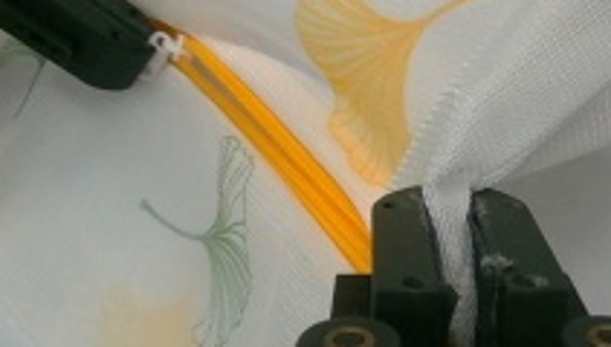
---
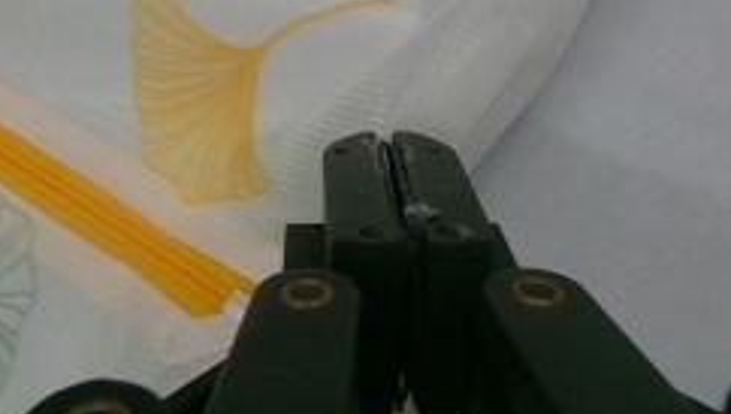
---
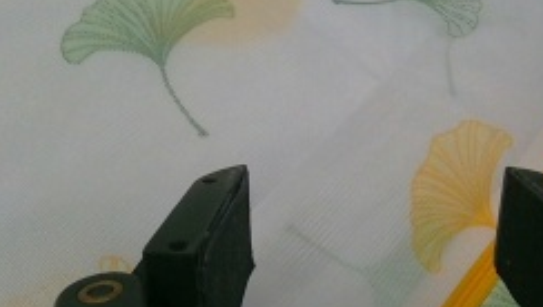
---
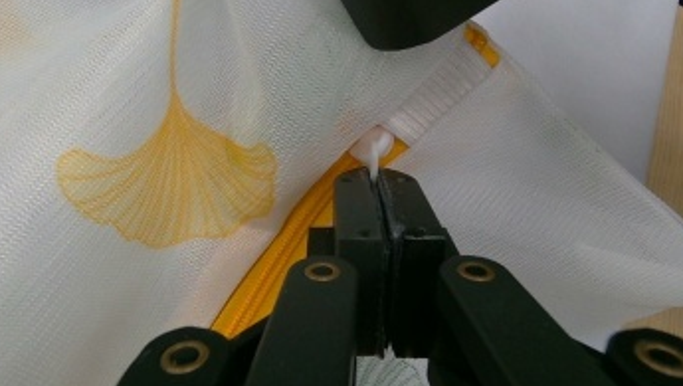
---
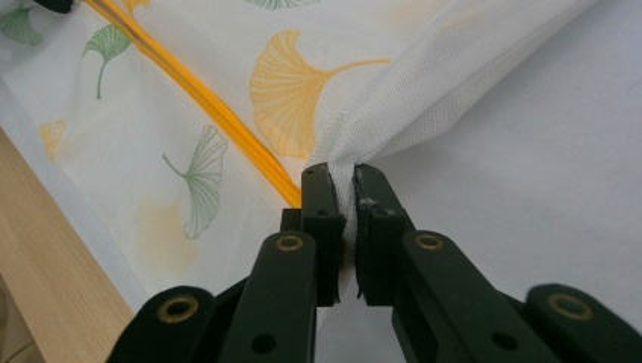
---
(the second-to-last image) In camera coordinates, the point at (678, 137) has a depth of 23.1 cm.
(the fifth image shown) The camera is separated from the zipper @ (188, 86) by 19.4 cm.
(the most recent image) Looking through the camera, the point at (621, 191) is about 11.6 cm away.
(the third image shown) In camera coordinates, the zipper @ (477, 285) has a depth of 15.1 cm.
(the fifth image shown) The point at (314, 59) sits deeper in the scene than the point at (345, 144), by 5.7 cm.
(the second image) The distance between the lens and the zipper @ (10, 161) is 14.3 cm.
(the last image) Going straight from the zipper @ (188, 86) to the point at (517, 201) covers 18.0 cm.
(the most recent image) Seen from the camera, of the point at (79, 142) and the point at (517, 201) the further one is the point at (79, 142).
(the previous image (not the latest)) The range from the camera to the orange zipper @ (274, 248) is 10.8 cm.
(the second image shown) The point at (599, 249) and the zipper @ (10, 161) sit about 12.4 cm from each other.
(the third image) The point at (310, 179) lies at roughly 15.8 cm from the camera.
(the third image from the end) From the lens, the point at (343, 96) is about 17.1 cm away.
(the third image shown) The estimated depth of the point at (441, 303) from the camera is 14.8 cm.
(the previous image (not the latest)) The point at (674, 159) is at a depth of 22.3 cm.
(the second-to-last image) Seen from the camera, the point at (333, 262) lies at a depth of 7.5 cm.
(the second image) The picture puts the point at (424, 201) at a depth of 8.7 cm.
